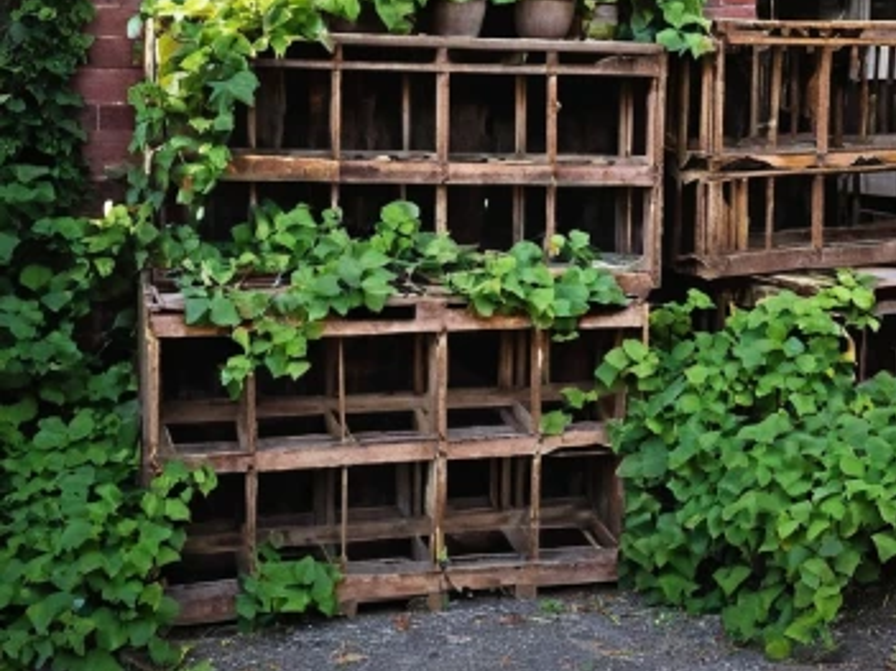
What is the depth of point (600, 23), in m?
5.56
